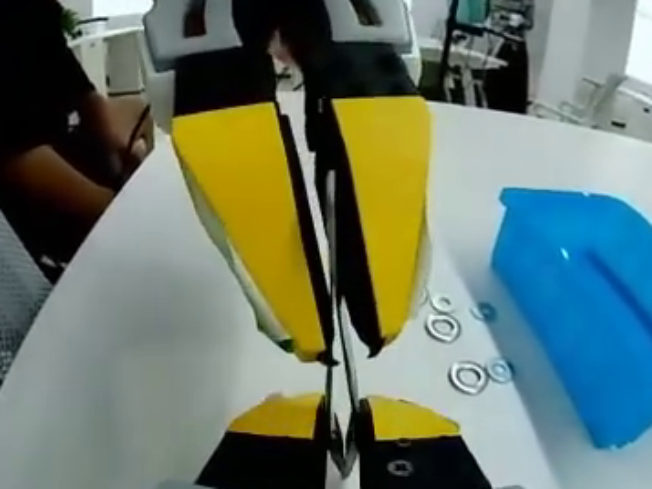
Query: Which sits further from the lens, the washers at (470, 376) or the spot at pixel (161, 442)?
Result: washers at (470, 376)
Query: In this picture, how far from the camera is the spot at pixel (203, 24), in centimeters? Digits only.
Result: 8.6
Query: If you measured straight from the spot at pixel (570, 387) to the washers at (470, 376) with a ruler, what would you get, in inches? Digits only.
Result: 2.2
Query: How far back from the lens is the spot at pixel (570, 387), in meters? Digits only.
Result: 0.156
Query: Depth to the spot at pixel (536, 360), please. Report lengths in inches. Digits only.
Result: 7.0
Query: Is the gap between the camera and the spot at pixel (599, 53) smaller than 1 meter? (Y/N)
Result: N.
